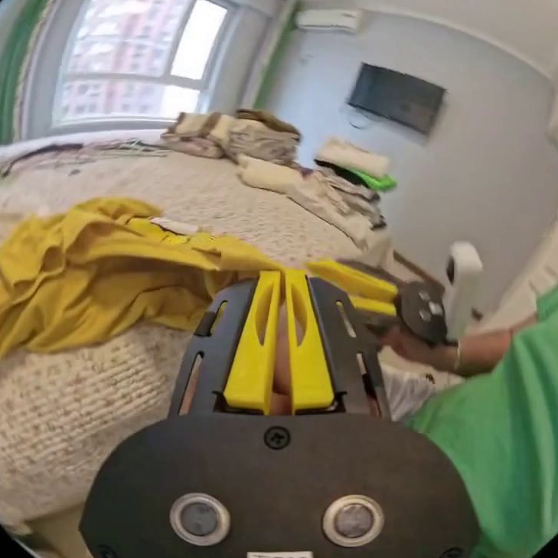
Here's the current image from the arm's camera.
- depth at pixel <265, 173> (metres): 0.93
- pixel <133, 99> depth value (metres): 1.86
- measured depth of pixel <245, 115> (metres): 1.02
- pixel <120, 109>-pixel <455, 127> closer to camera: pixel <455, 127>
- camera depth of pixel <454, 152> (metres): 1.67
